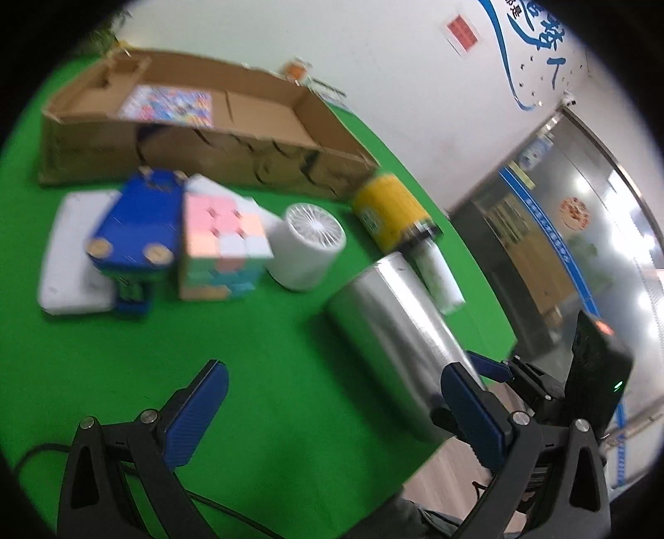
The photo places the long open cardboard box at <199, 137> at a depth of 17.6 centimetres.
In terms of distance to the camera, between point <195, 257> and the white round fan at <305, 244> the larger belongs to the white round fan at <305, 244>.
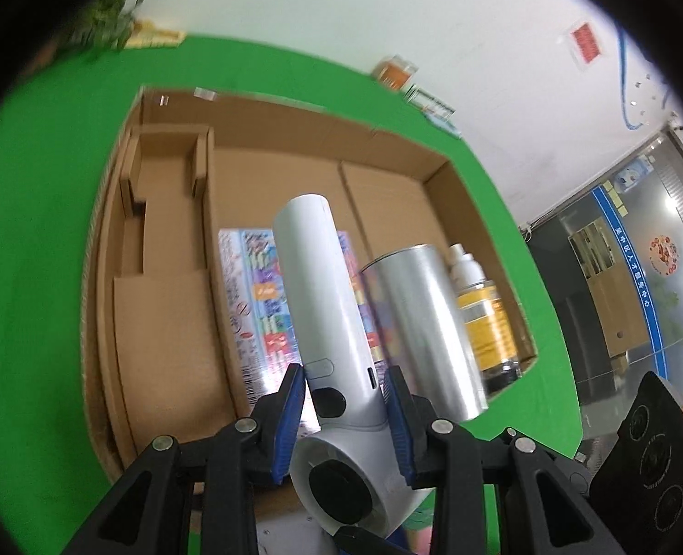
The photo places the open cardboard box at <438, 171> at a depth of 43.9 centimetres.
In terms of distance to the camera, between the white hair dryer at <328, 319> and the white spray bottle at <467, 264> the larger belongs to the white spray bottle.
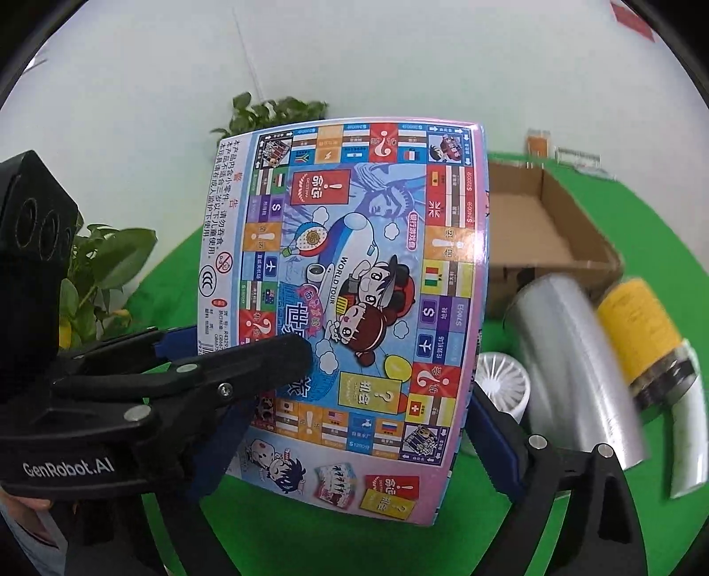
The photo places the silver roll at <571, 354> at a depth of 12.6 centimetres.
In terms of distance to the camera, between point <506, 153> and point <409, 185> the larger belongs to point <506, 153>.
